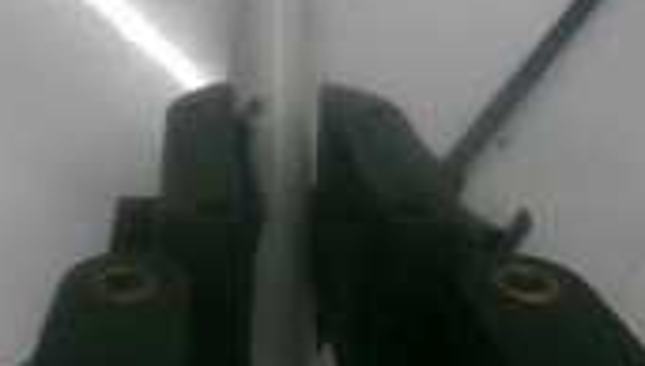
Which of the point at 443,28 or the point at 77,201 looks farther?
the point at 443,28

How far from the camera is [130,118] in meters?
0.12

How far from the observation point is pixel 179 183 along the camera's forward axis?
8.2 cm

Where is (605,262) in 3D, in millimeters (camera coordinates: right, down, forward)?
(41, 11, 128)

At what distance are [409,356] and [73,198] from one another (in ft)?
0.18

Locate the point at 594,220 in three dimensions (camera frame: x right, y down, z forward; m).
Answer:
(0.040, 0.005, 0.130)

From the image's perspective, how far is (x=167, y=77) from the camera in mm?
119

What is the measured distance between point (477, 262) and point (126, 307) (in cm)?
3.2

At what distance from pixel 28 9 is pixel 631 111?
0.10m

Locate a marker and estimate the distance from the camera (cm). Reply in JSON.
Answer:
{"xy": [273, 39], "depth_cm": 9.9}

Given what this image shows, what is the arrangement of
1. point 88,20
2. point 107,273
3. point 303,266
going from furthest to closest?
point 88,20 > point 303,266 > point 107,273

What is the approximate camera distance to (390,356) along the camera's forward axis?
79 millimetres

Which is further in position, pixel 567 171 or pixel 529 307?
pixel 567 171

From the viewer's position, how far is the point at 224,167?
0.09 m

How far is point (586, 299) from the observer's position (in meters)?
0.07

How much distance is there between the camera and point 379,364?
3.14 inches

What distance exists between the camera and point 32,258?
106 millimetres
